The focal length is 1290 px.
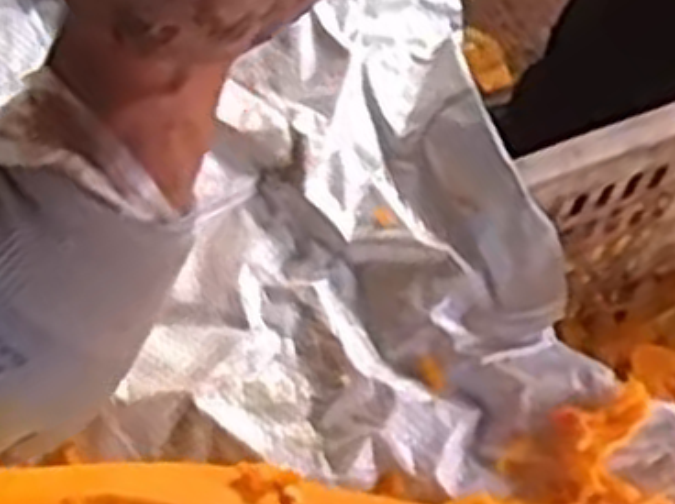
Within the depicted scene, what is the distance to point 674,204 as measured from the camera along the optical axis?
77.2 cm

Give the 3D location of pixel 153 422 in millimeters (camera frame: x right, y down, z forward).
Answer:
(-69, 63, 485)

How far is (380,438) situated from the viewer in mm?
496

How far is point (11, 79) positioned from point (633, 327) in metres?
0.44

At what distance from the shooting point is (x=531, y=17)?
109.9cm

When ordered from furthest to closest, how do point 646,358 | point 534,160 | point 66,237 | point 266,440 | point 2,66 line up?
point 646,358
point 534,160
point 2,66
point 266,440
point 66,237

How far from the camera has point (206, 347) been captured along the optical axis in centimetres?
50.6

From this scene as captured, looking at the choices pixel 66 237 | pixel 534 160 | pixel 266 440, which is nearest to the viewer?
pixel 66 237

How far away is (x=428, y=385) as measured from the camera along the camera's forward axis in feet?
1.70

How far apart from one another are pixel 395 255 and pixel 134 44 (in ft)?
0.72

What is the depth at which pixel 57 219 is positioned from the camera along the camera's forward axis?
14.36 inches

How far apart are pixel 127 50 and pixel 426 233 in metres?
0.22

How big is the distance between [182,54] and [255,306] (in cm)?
19.4

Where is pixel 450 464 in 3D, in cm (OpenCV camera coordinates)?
(4.2, 8.0, 50.8)

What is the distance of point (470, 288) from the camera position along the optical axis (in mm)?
528

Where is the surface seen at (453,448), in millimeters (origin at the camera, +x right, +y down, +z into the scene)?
(44, 74, 510)

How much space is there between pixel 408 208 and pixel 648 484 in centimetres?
14.4

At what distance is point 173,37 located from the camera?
1.130 feet

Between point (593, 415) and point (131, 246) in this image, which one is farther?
point (593, 415)

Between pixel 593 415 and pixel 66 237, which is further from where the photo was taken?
pixel 593 415

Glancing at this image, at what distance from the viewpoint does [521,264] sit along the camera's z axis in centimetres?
52.6

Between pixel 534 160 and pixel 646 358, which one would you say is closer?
pixel 534 160

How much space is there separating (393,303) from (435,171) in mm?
64
